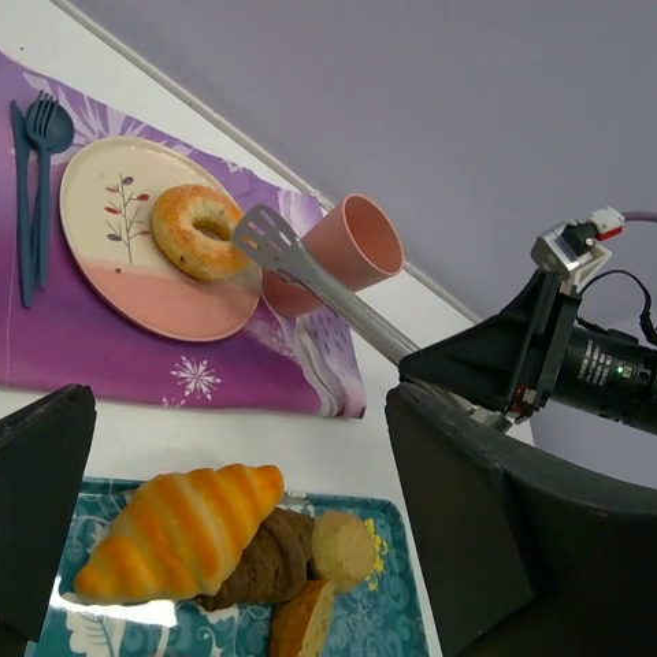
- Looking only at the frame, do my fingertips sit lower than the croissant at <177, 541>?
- No.
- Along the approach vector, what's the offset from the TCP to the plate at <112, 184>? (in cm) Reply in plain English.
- The along-axis distance from the fingertips to the plate at <112, 184> works out to 31.9 cm.
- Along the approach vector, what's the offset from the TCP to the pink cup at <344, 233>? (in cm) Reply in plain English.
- The along-axis distance from the fingertips to the pink cup at <344, 233> works out to 28.2 cm.
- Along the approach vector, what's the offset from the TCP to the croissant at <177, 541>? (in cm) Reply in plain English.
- The along-axis distance from the fingertips to the croissant at <177, 541> works out to 2.4 cm.
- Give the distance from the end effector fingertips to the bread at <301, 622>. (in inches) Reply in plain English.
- The bread at <301, 622> is located 11.7 in from the end effector's fingertips.
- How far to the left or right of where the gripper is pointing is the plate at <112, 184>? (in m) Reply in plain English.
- The lateral offset of the plate at <112, 184> from the gripper fingertips is 0.123 m to the left.
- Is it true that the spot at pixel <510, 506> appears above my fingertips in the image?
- No.
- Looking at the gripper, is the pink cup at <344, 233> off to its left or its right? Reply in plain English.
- Horizontally, the pink cup at <344, 233> is offset from the gripper to the right.
